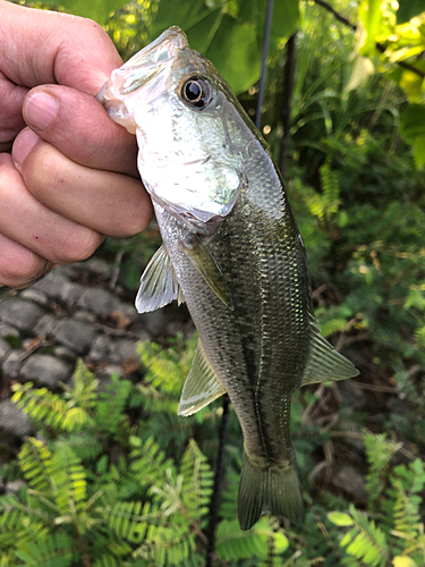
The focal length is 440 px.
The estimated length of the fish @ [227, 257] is 17.0cm.
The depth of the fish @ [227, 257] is 14.8cm.
